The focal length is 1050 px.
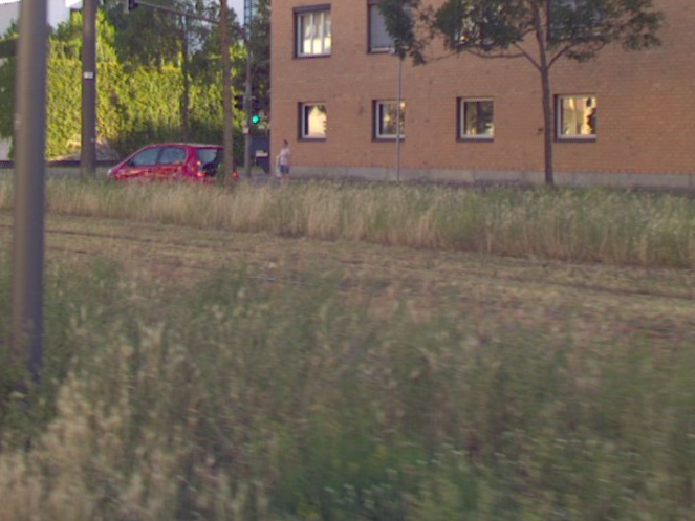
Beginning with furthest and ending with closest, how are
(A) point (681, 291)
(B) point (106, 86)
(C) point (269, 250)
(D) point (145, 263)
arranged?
(B) point (106, 86) → (C) point (269, 250) → (D) point (145, 263) → (A) point (681, 291)

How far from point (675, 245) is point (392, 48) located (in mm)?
24944

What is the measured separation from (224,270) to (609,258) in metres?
4.49

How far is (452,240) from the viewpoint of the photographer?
13.3m

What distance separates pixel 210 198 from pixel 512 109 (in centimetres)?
2172

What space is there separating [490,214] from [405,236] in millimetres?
1118

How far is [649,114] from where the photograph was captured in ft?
109

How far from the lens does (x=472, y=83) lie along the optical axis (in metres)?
37.0

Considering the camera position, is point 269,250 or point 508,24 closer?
point 269,250

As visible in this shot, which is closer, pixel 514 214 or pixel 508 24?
pixel 514 214

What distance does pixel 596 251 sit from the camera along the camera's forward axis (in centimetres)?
1230

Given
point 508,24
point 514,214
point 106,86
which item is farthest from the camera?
point 106,86

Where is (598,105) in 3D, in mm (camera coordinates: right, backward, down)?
(8065, -34275, -4901)

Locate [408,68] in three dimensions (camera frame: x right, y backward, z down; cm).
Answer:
(224, -3855, -689)

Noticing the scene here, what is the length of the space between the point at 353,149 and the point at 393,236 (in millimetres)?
26775

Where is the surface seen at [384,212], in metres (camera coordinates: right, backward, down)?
(0.48, -14.23, -0.64)

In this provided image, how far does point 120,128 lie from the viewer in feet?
194

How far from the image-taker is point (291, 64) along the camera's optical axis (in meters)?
42.0

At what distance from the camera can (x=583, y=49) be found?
1177 inches

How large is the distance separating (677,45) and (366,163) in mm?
12432

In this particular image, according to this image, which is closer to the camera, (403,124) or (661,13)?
(661,13)

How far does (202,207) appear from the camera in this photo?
16.2 metres

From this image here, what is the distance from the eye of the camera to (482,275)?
399 inches
